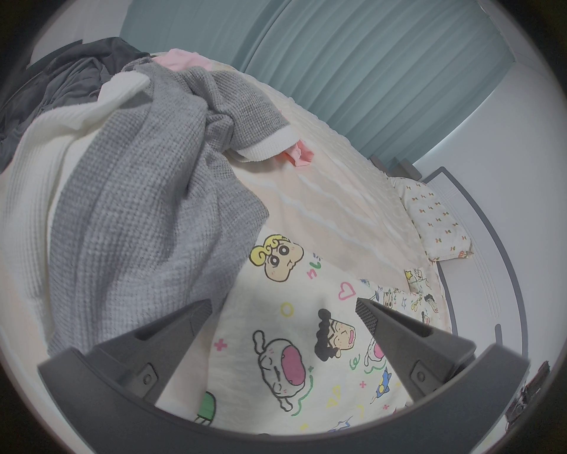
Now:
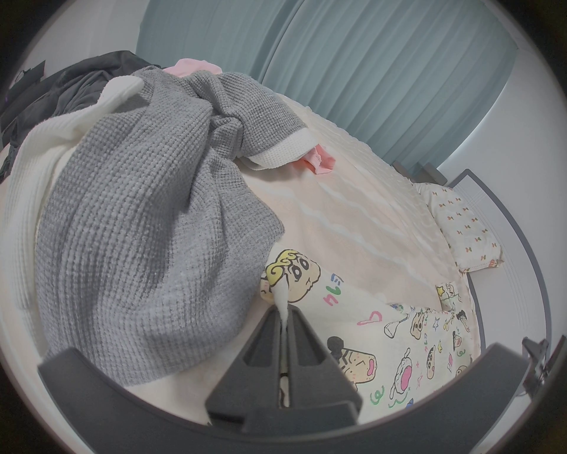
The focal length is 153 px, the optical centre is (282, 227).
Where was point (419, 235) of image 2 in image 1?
[389, 225]
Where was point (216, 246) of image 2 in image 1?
[215, 225]
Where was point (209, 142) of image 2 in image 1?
[204, 138]
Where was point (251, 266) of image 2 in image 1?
[242, 241]
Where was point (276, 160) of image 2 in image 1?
[261, 154]
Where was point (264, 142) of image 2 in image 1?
[252, 138]
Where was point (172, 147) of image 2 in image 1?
[179, 144]
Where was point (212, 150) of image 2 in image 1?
[207, 144]
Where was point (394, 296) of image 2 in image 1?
[363, 275]
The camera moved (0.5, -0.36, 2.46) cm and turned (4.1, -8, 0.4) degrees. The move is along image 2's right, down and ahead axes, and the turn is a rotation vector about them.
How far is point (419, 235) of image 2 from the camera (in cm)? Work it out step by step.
Same point in image 1: (389, 225)
Lens distortion: too large to triangulate
Estimated depth ≈ 32.8 cm
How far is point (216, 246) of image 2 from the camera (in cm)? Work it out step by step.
Same point in image 1: (215, 225)
Lens distortion: small
Corrected for the turn = (215, 225) rotated by (-4.1, 8, -0.4) degrees = (239, 236)
Parallax in x = 239 - 216 = 23 px
Pixels from centre = 239 - 282 = -43 px
Depth = (focal length * move right - pixels from centre * move ahead) / parallax = (153 * 0.5 - (-43) * 2.46) / 23 = (76.5 - (-105.78)) / 23 = 182.28 / 23 = 7.9 cm
